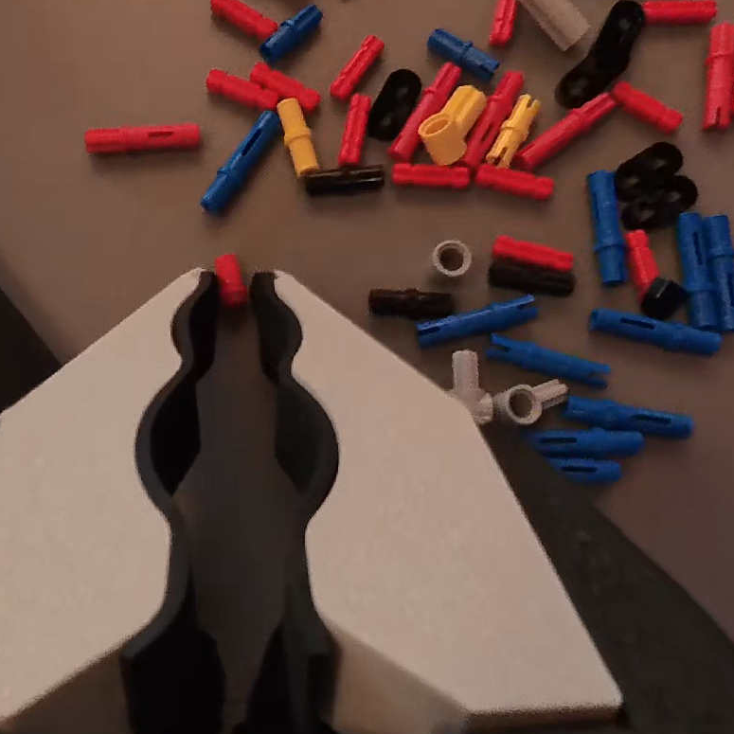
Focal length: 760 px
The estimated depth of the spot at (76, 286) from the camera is 15 centimetres.
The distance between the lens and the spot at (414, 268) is 16 centimetres.
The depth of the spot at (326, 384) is 10 centimetres.
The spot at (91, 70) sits 15 centimetres from the camera.
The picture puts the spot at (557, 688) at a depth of 7 centimetres.
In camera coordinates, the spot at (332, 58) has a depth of 16 centimetres.
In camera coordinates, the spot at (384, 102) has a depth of 16 centimetres.
